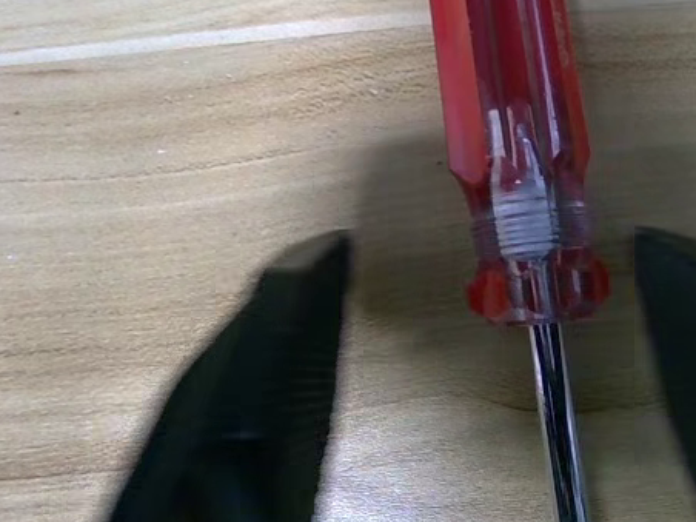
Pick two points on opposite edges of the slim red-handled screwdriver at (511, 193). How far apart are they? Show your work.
True size ≈ 1.9 cm
Edge pixels: (467, 200), (582, 183)
Size in the image = √((582 - 467)² + (200 - 183)²) = 116 px
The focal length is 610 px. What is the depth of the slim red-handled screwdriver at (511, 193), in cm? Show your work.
Depth = focal length × true size / size in the image = 610 × 1.9 / 116 = 10.0 cm
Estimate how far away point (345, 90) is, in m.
0.118
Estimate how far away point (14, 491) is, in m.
0.107
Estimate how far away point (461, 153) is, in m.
0.100
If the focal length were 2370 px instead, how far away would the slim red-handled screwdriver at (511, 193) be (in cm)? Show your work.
Depth = focal length × true size / size in the image = 2370 × 1.9 / 116 = 38.8 cm
